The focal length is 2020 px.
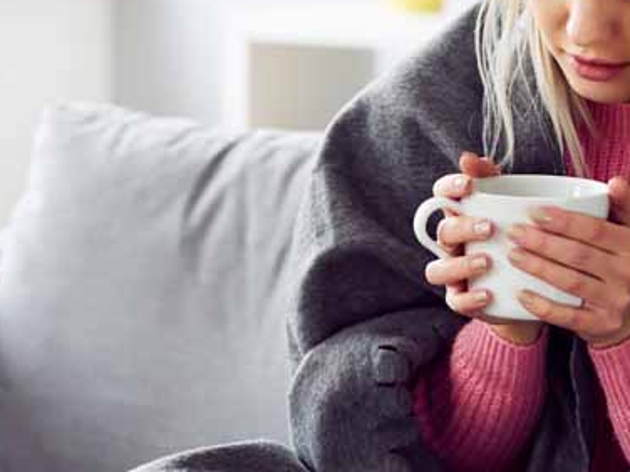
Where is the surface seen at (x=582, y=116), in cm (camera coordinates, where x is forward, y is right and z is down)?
(151, 20, -9)

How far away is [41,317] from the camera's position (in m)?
1.92

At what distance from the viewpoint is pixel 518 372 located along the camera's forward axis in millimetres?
1402

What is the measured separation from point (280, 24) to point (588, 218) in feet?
6.66

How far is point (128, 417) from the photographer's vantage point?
1848 millimetres

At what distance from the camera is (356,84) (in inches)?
140

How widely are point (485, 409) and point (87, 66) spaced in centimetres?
258

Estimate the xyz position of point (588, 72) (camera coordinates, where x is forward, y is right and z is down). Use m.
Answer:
(1.41, 0.19, -0.11)

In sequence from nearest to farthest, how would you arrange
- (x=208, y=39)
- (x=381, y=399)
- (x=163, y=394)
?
(x=381, y=399)
(x=163, y=394)
(x=208, y=39)

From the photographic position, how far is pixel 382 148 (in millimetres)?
1549

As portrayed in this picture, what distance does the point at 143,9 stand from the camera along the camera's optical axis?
3878mm

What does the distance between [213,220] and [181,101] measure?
199 centimetres

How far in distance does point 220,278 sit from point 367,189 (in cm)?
33

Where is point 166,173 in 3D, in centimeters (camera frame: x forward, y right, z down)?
(193, -14, -6)

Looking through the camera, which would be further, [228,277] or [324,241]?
[228,277]

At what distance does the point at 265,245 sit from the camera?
1831 mm

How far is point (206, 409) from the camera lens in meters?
1.80

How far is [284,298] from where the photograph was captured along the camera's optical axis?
69.8 inches

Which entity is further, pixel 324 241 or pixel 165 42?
pixel 165 42

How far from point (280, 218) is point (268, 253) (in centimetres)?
4

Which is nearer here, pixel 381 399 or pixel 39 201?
pixel 381 399

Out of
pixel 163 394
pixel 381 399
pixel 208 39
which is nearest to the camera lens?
pixel 381 399

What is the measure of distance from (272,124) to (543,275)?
2.18 metres
